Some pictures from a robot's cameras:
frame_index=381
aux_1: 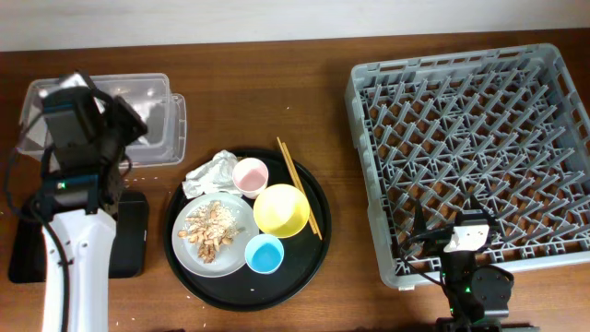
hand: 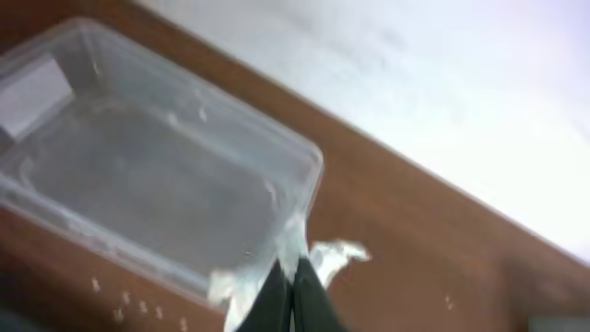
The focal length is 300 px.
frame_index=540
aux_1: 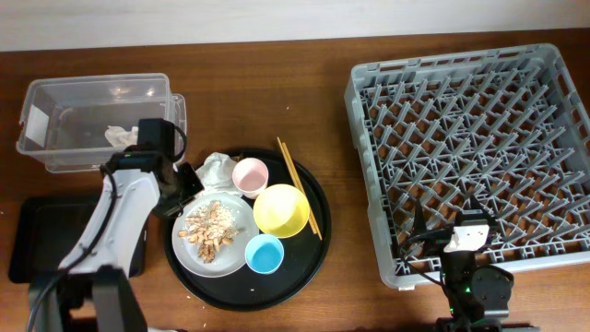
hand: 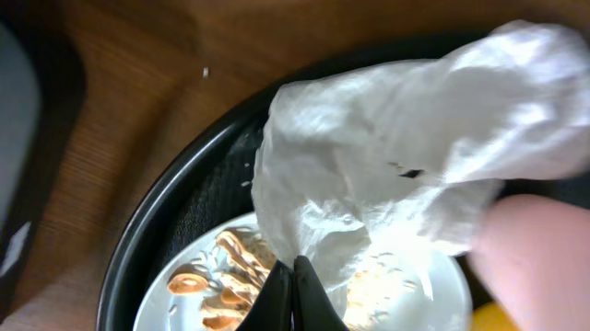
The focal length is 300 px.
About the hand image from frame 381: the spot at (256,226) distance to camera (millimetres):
375
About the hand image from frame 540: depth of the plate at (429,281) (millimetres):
169
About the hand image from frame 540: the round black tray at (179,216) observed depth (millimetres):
153
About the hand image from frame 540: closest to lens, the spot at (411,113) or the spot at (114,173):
spot at (411,113)
